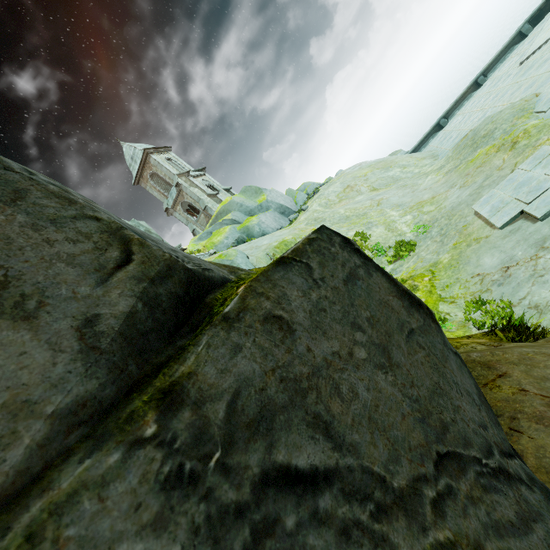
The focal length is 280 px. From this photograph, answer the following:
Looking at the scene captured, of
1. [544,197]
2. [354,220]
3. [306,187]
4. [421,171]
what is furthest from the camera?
[306,187]

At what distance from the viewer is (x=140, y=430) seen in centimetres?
71

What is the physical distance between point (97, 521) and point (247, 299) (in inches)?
30.2

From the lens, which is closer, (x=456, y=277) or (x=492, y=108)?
(x=456, y=277)

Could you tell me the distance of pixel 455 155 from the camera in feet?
50.6

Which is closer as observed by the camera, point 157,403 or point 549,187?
point 157,403

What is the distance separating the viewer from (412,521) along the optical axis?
94cm

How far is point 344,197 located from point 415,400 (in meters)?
22.2

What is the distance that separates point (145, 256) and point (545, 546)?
6.25 ft

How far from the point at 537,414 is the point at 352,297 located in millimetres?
1875

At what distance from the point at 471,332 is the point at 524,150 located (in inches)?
298

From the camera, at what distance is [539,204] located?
22.2 feet

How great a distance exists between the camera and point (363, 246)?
43.2ft

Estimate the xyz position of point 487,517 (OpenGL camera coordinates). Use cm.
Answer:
(82, -94, -106)

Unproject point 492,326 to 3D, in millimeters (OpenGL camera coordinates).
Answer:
(3831, -899, -4836)

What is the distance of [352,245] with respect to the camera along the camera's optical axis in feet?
5.71

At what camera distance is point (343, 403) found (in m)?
1.08

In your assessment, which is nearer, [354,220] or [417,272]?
[417,272]

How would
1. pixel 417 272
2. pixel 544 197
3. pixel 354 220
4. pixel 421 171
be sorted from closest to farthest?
pixel 544 197 < pixel 417 272 < pixel 354 220 < pixel 421 171

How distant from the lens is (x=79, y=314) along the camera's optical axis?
0.83m

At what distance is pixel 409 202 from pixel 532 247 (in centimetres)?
909

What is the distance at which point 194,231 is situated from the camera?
127 feet

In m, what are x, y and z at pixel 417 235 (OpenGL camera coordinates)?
(6.18, 1.70, -11.95)
